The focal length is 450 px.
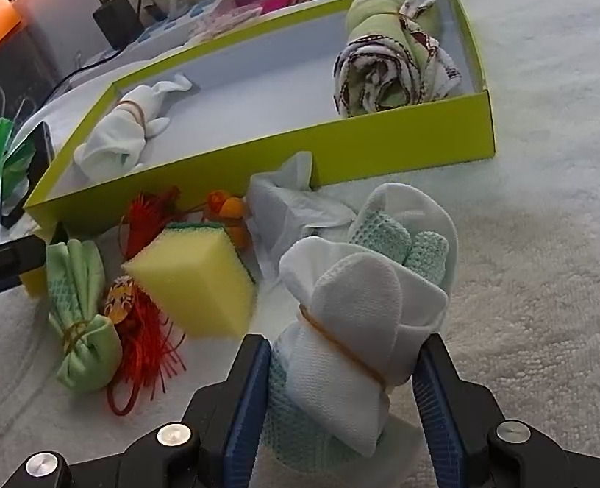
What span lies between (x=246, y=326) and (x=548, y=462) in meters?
0.128

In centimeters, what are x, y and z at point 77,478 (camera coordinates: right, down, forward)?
(-4.2, 4.4, 6.9)

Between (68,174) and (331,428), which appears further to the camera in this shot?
(68,174)

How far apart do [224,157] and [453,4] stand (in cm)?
16.9

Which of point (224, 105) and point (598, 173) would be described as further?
point (224, 105)

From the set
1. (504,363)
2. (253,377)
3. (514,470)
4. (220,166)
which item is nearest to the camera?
(514,470)

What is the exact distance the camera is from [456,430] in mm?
75

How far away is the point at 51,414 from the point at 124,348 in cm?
5.9

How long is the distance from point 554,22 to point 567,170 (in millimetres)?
138

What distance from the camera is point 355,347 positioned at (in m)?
0.108

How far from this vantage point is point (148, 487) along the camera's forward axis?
6.4 cm

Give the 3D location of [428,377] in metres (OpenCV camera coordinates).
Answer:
(0.028, 0.030, 0.095)

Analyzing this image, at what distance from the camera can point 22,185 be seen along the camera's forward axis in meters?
0.368

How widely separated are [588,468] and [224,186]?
18.7 centimetres

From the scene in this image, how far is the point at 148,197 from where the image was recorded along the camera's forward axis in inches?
8.53

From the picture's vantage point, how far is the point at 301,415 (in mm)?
106

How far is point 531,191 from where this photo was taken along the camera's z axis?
0.160m

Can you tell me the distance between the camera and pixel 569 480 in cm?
5.8

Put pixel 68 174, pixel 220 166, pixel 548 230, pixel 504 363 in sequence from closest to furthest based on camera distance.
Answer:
pixel 504 363, pixel 548 230, pixel 220 166, pixel 68 174

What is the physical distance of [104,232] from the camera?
0.848 ft

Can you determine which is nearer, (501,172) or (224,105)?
(501,172)

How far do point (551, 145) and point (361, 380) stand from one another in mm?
137

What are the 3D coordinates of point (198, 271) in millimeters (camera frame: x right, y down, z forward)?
(-35, 9, 151)
